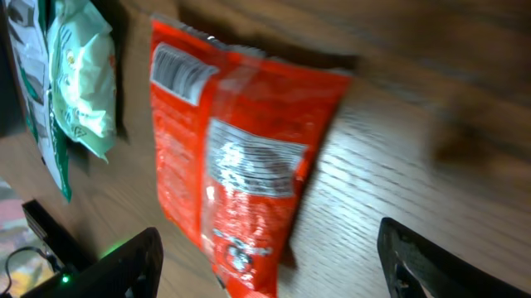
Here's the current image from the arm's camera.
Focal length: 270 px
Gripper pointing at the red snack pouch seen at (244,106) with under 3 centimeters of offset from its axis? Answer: Nope.
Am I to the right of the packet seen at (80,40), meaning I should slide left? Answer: Yep.
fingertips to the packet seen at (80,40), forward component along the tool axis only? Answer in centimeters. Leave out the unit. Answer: 10.7
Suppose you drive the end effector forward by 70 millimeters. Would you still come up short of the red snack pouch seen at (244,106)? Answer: Nope.
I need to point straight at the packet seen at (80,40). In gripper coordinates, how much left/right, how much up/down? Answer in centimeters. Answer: 11.5 left / 6.3 up
